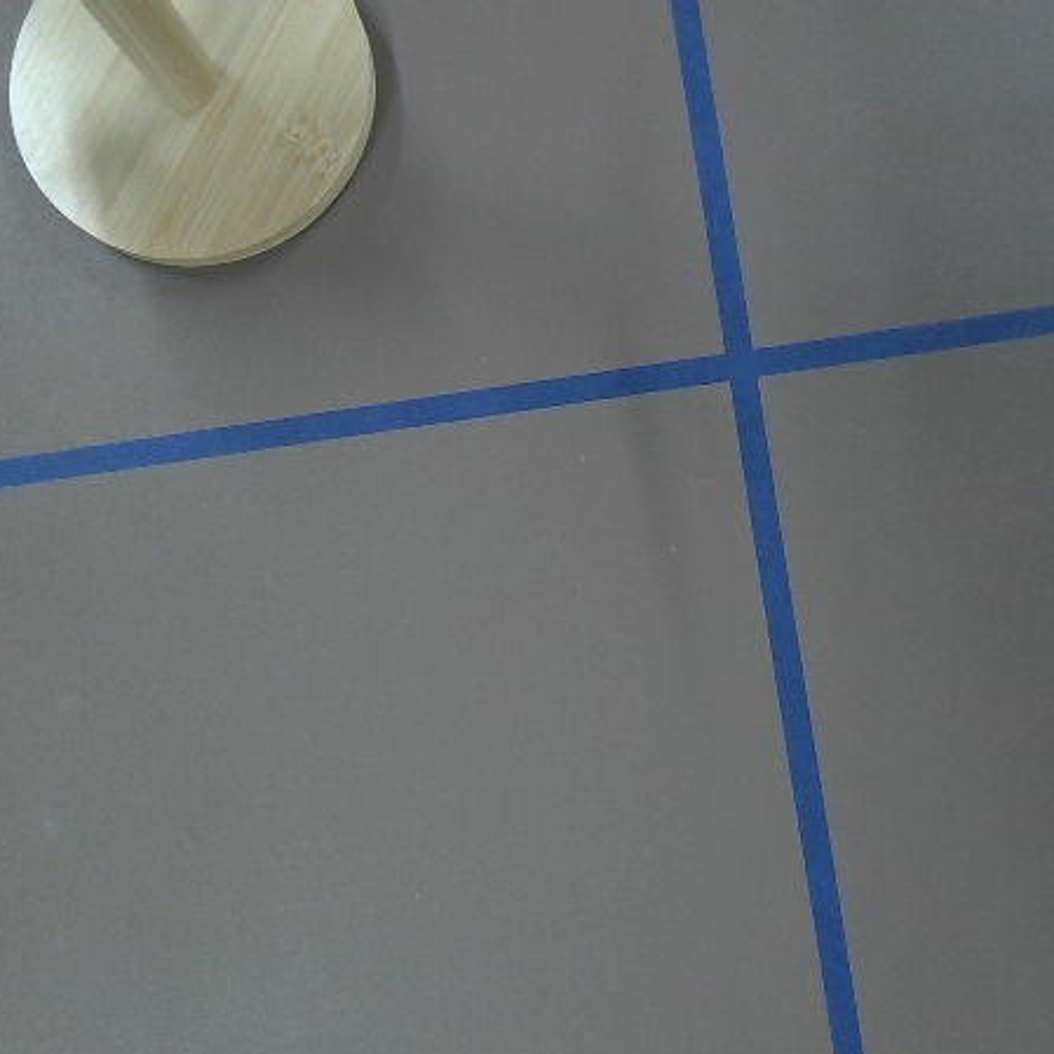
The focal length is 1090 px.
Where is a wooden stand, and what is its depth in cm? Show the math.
Pixel: (191, 127)
Endpoints: (15, 133), (369, 133)
Size in pixels = 369 - 15 = 354 px
Real size ~ 12.3 cm
Depth = focal length * real size / size in pixels = 1090 * 12.3 / 354 = 37.9 cm
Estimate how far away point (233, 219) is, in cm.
37.6
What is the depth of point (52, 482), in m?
0.385
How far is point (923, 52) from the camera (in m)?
0.390
